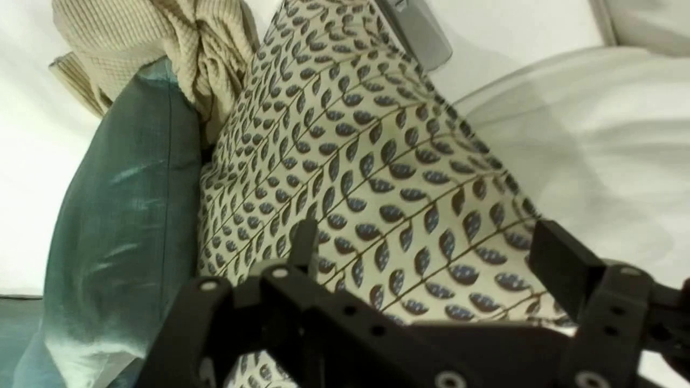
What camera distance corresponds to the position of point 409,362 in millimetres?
73

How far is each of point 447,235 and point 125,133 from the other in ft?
1.28

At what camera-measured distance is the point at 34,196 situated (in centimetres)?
74.8

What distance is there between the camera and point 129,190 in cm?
42.6

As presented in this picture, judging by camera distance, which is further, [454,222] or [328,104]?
[328,104]

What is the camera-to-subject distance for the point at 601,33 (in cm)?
48.6

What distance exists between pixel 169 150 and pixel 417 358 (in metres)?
0.47

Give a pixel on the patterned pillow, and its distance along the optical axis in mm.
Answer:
[366,162], 308 mm

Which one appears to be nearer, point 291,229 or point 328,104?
point 291,229

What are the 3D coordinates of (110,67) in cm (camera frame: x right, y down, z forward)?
(-28.6, -15.5, 47.9)

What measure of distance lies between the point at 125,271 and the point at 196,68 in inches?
10.49

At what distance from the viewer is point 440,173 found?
11.24 inches

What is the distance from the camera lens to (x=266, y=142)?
15.59 inches

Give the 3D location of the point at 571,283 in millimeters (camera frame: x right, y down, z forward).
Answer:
(75, 29, 132)

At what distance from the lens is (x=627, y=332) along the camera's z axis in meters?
0.08

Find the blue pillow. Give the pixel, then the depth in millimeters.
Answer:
[123, 216], 412 millimeters

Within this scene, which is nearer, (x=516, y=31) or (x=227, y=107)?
(x=516, y=31)

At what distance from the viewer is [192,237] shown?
0.44 meters

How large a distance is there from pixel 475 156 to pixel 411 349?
25.5 cm
